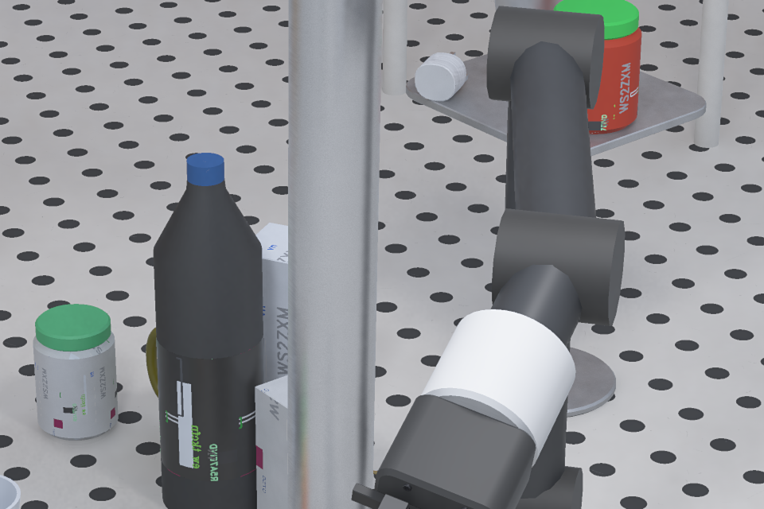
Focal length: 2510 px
**Question:** The surface at x=488, y=136 closer than the charger at x=440, y=76? Yes or no?
**Answer:** No

**Question:** Tell me how far into the scene the jar at x=75, y=372 sits, measured from the camera. Report lengths in feet. Tell me briefly.
**Answer:** About 7.2 feet.

**Question:** From this vantage point, how far off is the bottle at x=208, y=345? Report lengths in feet. Tell me briefly.
**Answer:** Roughly 6.6 feet.

**Question:** The surface at x=122, y=145 and the surface at x=90, y=434: which is further from the camera? Answer in a sentence.
**Answer:** The surface at x=122, y=145, it's more distant.

**Question:** How far away from the viewer does the surface at x=597, y=207 sit? Report lengths in feet. Answer in a sentence.
**Answer:** It's roughly 8.7 feet from the lens.

